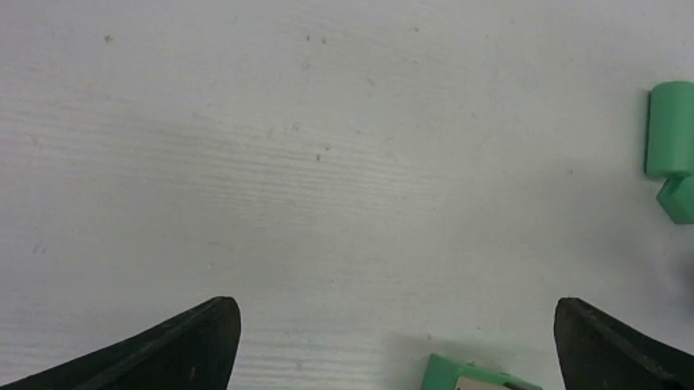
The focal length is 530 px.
- If a gradient fades the image to black at its bottom edge, which of the green cylinder @ (674, 101) or the green block @ (682, 196) would be dimmed more?
= the green block
- Sweeping right in the camera image, does the gripper travel away from or toward the green block @ (682, 196)?
= toward
